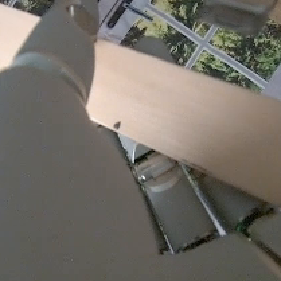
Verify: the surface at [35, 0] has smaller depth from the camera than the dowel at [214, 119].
No.
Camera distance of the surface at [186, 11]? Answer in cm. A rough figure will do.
Roughly 55 centimeters.
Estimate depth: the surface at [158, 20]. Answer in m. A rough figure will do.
Its depth is about 0.54 meters.
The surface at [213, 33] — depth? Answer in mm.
I'd estimate 537 millimeters.
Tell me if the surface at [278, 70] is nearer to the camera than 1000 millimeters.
Yes.
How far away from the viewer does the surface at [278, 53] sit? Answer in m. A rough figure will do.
The surface at [278, 53] sits about 0.53 meters away.
